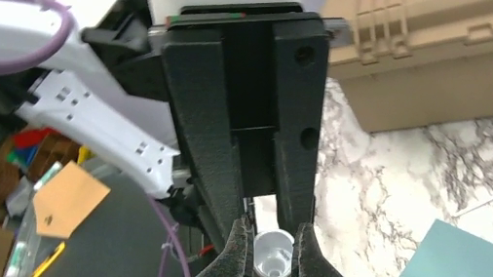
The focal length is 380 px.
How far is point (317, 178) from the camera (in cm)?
62.8
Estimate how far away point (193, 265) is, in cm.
62.6
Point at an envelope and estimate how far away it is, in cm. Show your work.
Pixel: (71, 196)
Edge pixels: (37, 231), (89, 175)
Size in the image = √((89 - 37)² + (231 - 175)²) = 76 px
Real size ≈ 16.8 cm
Depth = focal length · real size / size in the image = 380 · 16.8 / 76 = 84.0 cm
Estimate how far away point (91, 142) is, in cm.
45.9
